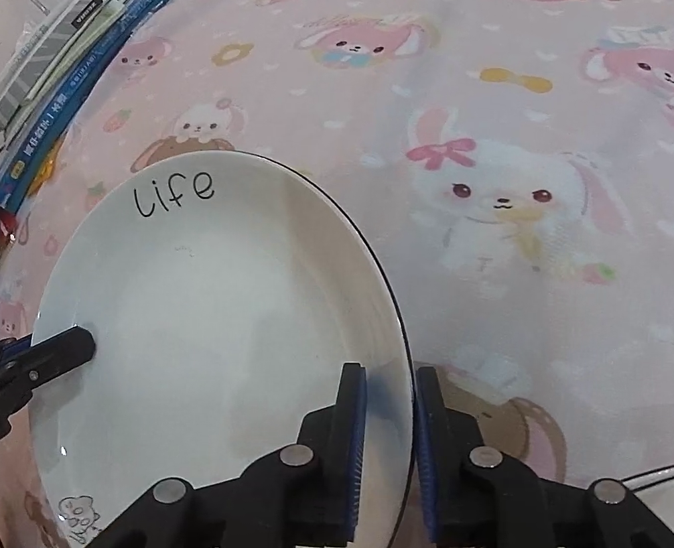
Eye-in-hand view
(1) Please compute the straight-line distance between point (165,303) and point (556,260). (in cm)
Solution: 16.5 cm
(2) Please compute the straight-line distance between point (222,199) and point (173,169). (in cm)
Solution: 2.9 cm
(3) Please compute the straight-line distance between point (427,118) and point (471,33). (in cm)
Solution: 6.6 cm
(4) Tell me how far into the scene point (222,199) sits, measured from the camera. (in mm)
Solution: 162 mm
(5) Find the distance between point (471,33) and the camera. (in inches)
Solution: 7.3 in
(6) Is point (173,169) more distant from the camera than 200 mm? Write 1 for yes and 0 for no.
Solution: 0
